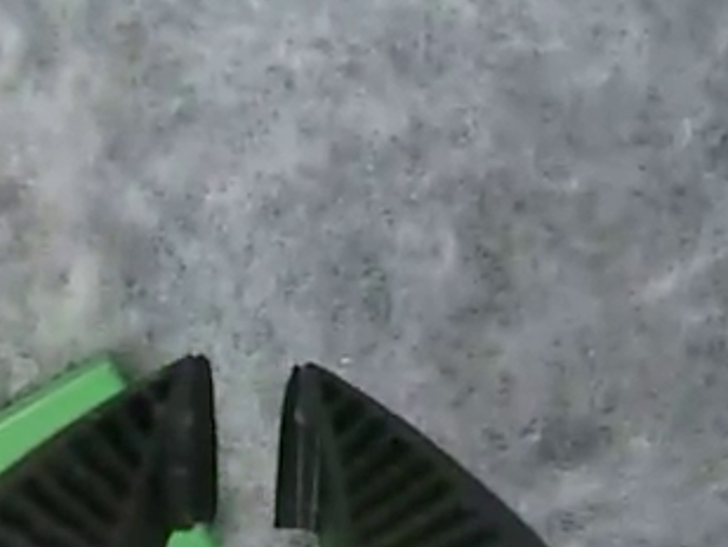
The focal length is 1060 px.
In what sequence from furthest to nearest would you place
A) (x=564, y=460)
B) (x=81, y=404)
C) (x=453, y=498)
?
(x=564, y=460) → (x=81, y=404) → (x=453, y=498)

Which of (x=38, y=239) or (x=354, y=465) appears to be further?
(x=38, y=239)

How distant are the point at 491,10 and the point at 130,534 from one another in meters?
0.096

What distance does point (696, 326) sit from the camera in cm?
17.1

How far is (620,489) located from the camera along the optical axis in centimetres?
17.2

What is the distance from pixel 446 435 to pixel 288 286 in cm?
3.4

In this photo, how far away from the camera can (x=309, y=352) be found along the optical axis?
16.1 centimetres

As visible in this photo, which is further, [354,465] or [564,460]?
[564,460]

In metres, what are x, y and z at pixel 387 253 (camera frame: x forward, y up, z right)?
(0.161, 0.003, 0.004)

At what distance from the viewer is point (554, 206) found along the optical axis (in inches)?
6.48

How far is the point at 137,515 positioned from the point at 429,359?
0.228 ft

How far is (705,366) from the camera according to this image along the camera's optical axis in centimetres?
17.2

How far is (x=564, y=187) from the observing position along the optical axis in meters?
0.164

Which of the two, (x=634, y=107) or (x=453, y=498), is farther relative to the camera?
(x=634, y=107)

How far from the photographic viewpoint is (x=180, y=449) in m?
0.115

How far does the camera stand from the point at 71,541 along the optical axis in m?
0.096

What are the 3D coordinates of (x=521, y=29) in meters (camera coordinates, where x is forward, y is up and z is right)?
(0.160, 0.037, 0.024)

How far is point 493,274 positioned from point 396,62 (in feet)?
0.117

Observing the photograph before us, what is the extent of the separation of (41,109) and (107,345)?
3.6cm

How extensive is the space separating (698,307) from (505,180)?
0.037m

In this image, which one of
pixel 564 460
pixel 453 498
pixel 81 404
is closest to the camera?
pixel 453 498

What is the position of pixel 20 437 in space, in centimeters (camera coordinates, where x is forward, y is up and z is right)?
(14.7, -2.3, -4.8)

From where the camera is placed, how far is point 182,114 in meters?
0.153
